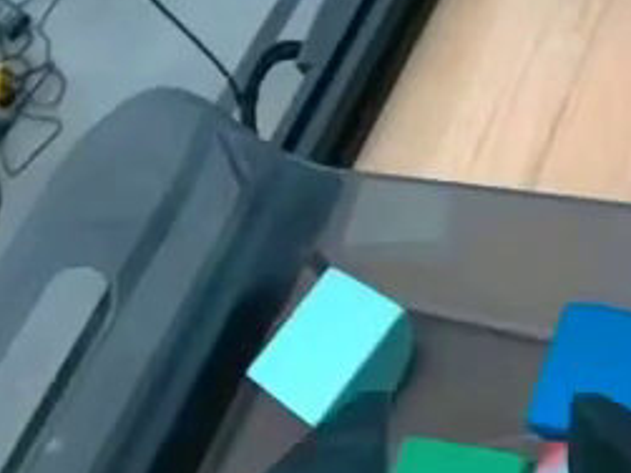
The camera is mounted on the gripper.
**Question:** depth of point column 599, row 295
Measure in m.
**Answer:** 0.173 metres.

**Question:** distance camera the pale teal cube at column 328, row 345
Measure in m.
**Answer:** 0.202 metres.

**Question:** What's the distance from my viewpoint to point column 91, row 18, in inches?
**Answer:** 90.2 inches.

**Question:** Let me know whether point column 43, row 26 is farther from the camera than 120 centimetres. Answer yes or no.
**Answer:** Yes.

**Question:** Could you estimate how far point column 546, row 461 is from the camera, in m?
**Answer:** 0.158 metres.

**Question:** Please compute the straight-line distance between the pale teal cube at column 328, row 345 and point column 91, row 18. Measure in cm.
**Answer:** 225.2 centimetres.

